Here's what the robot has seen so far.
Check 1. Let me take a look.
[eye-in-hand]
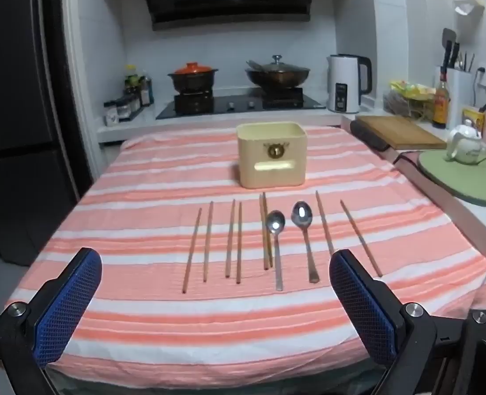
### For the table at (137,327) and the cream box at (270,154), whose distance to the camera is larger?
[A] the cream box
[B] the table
[A]

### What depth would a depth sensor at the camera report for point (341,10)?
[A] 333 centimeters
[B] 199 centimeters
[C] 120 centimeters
[C]

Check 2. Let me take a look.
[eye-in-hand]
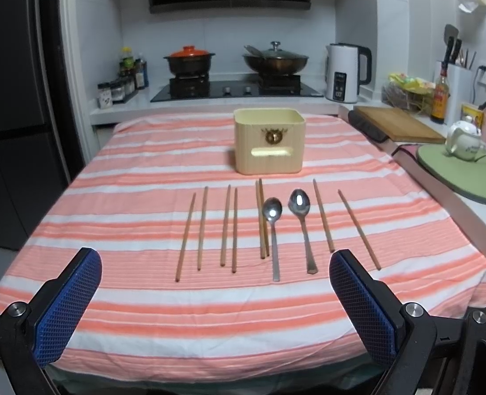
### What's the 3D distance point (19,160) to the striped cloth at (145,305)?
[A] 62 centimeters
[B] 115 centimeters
[B]

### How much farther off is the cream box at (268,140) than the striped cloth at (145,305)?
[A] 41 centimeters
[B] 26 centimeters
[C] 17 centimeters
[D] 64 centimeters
[B]

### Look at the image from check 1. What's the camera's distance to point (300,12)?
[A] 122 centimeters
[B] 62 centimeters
[A]

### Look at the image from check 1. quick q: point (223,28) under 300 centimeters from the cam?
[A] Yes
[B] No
[A]

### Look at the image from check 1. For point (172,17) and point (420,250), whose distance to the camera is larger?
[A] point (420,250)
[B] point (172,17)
[B]

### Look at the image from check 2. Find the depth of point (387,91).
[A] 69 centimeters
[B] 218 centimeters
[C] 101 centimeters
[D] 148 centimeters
[C]

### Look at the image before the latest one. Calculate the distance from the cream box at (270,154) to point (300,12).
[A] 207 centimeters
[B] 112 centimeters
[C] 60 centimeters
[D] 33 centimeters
[B]

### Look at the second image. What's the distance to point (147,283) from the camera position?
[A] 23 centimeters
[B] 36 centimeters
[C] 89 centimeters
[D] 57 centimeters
[B]

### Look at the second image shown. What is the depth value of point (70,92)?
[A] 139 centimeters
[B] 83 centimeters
[B]

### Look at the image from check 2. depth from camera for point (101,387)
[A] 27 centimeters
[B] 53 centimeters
[A]

